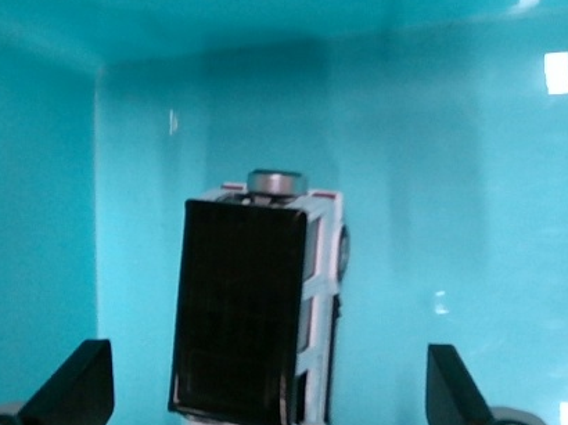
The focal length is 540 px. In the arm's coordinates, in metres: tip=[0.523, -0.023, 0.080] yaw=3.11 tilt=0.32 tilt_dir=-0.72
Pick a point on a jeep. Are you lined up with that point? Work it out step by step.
Jeep: pixel (259, 324)
Where the gripper would land: (281, 348)
Gap right in the picture: about -0.007 m
Gap up in the picture: about 0.008 m
Picture right, in the arm's axes = (cos(yaw), sin(yaw)) = (cos(3.11), sin(3.11)) = (-1.000, 0.032)
Picture up, in the arm's axes = (-sin(yaw), cos(yaw)) = (-0.032, -1.000)
Move = gap right * picture right + gap up * picture up = -0.007 * (-1.000, 0.032) + 0.008 * (-0.032, -1.000) = (0.007, -0.008) m
Goal = tip + move = (0.523, -0.023) + (0.007, -0.008) = (0.530, -0.031) m
Distance to move = sqrt(0.007^2 + (-0.008)^2) = 0.011 m
Lined up (within 0.02 m)? 0.011 < 0.02, so yes
